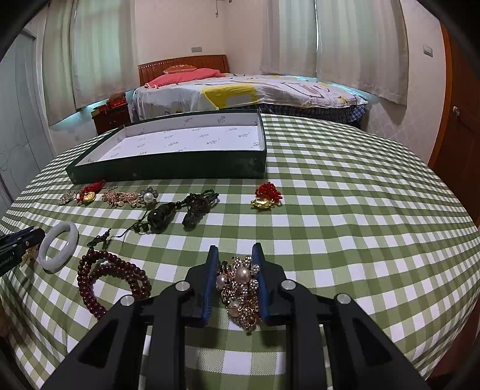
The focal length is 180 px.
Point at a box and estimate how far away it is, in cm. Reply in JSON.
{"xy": [214, 144], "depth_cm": 28.9}
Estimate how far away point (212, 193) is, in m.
0.18
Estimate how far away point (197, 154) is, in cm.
19.0
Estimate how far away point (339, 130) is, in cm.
36.7
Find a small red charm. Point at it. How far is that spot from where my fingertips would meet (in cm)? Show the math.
Where the fingertips would meet: at (235, 256), depth ≈ 12.9 cm
Small red charm: at (267, 191), depth ≈ 17.4 cm
Forward = object depth − fingertip depth = 17.4 − 12.9 = 4.5 cm
Right of the fingertips ≈ 3.1 cm
Down from the fingertips ≈ -5.0 cm
Straight-line distance = √(forward² + right² + down²) = √(4.5² + 3.1² + (-5.0)²) = 7.4 cm
